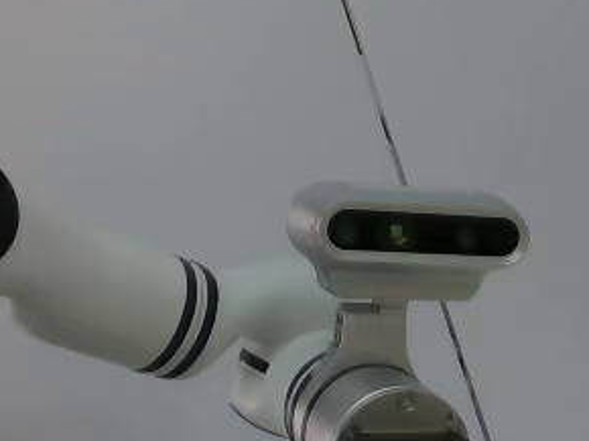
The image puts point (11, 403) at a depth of 940 mm.
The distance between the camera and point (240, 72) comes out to 919 mm.
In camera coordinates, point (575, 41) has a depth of 915 mm.
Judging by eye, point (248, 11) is 916 mm from the camera.
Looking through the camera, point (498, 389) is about 942 mm away.
